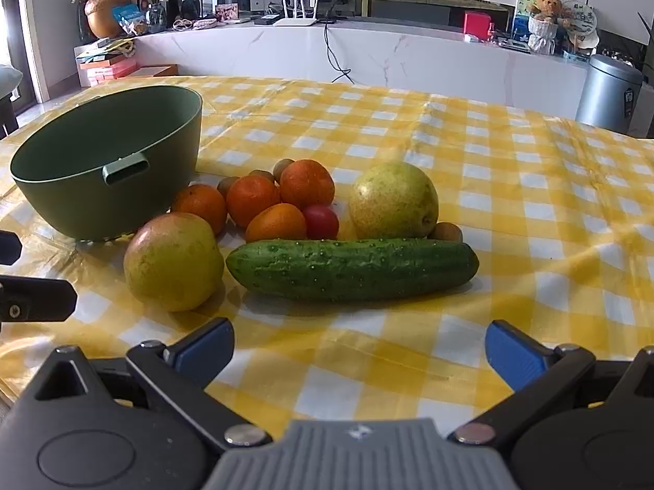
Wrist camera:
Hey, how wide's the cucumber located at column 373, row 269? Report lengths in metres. roughly 0.037 m
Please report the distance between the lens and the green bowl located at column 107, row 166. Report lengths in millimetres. About 226 mm from the camera.
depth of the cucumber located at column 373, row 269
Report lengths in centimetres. Somewhere near 23.7 cm.
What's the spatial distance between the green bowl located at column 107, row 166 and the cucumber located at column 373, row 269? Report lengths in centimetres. 19.4 cm
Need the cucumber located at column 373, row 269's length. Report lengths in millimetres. About 160 mm, I think.
